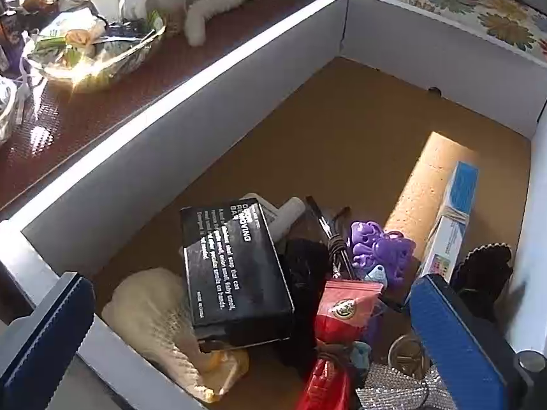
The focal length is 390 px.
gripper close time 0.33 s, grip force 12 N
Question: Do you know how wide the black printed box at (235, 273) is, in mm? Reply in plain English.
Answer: The black printed box at (235, 273) measures 59 mm across.

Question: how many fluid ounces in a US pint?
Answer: 16 fluid ounces

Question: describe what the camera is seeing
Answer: An open drawer-like container with white sides and a brown base holds assorted small items, including a black box, a red packet and a purple plastic item, with blue gripper fingers at the lower edges.

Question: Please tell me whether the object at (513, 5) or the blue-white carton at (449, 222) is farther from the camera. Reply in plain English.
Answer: Seen from the camera, of the object at (513, 5) and the blue-white carton at (449, 222) the further one is the object at (513, 5).

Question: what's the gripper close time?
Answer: 0.33 s

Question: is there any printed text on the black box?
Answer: Yes, it has white lettering printed on it.

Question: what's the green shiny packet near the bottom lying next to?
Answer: The shiny packet is red, not green.

